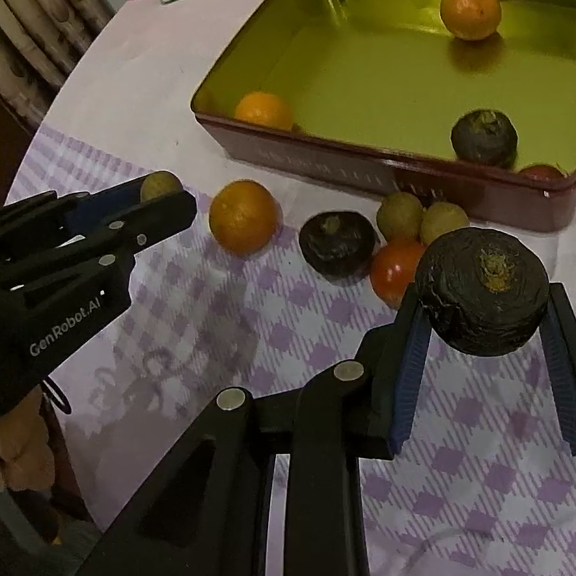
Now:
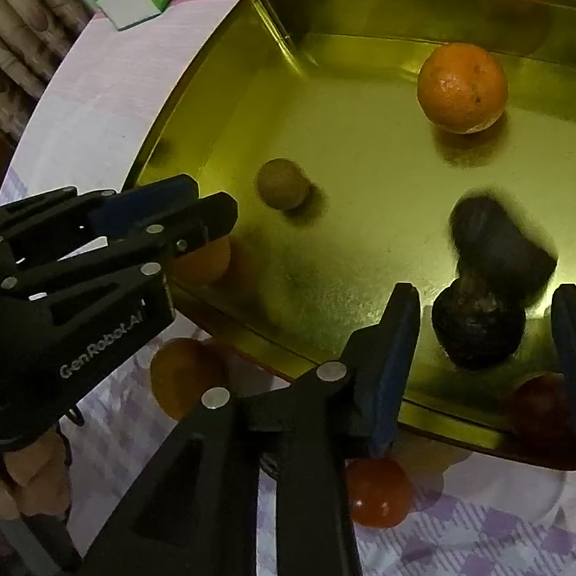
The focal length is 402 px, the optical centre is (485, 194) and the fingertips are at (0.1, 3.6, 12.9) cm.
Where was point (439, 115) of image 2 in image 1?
[455, 24]
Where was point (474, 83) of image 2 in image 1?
[479, 2]
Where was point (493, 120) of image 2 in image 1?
[491, 30]
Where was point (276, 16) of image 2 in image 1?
out of view
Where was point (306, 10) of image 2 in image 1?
out of view
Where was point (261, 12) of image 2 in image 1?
out of view
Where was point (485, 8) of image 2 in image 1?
out of view
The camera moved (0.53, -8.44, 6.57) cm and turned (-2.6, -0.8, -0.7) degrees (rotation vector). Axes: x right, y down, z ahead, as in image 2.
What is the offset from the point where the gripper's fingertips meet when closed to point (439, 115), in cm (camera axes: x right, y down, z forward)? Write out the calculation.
Match in image 1: (455, 24)
Lens distortion: too large to triangulate
Estimated depth ≈ 16.9 cm
Right of the camera = (x - centre x) · depth / focal length = (439 - 485) · 16.9 / 402 = -1.9 cm
Down from the camera = (y - centre y) · depth / focal length = (115 - 194) · 16.9 / 402 = -3.3 cm
Offset = (right, down, depth) - fingertips = (-1.9, -3.3, 16.9) - (0.1, 3.6, 12.9) = (-2.0, -6.9, 4.0) cm
If I closed now, would that point be between the fingertips? no
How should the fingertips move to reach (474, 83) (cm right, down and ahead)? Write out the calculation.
Match in image 1: (479, 2)
Lens distortion: too large to triangulate
Estimated depth ≈ 16.3 cm
Right of the camera = (x - centre x) · depth / focal length = (474 - 485) · 16.3 / 402 = -0.4 cm
Down from the camera = (y - centre y) · depth / focal length = (83 - 194) · 16.3 / 402 = -4.5 cm
Offset = (right, down, depth) - fingertips = (-0.4, -4.5, 16.3) - (0.1, 3.6, 12.9) = (-0.5, -8.1, 3.4) cm
If I closed now, would that point be between the fingertips? no
